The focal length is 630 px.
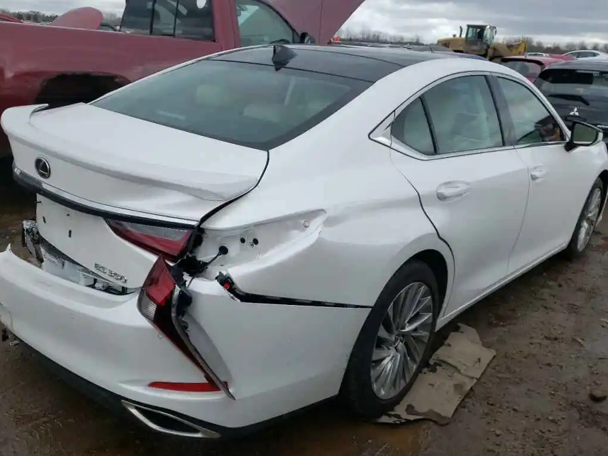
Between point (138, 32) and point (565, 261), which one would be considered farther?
point (138, 32)

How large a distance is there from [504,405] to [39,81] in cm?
386

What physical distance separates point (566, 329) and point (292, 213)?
2605 mm

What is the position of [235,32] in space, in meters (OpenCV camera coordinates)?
(-0.67, -1.90, 6.12)

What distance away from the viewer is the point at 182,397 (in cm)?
207

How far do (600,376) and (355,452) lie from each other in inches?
63.2

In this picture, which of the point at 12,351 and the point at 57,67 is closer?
the point at 12,351

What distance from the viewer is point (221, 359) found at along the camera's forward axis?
202 centimetres

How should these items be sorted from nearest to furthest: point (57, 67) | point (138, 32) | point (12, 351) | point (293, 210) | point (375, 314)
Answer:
point (293, 210) < point (375, 314) < point (12, 351) < point (57, 67) < point (138, 32)

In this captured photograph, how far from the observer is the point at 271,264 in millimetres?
2045

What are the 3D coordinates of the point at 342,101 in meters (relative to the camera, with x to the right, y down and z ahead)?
(0.16, -0.54, 2.70)

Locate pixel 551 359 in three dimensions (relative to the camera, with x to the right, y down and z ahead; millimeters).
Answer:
(1393, 743, 3599)

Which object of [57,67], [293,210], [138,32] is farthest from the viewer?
[138,32]

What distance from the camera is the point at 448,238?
291 cm

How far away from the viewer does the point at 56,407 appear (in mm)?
2736

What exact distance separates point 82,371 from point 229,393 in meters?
0.56

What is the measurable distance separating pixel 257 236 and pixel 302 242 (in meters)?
0.16

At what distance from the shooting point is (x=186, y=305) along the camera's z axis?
6.35 feet

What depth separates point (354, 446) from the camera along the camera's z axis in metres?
2.70

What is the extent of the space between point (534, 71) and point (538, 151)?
11160 mm

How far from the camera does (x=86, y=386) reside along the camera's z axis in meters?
2.23

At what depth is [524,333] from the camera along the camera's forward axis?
12.8ft

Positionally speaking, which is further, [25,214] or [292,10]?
[292,10]
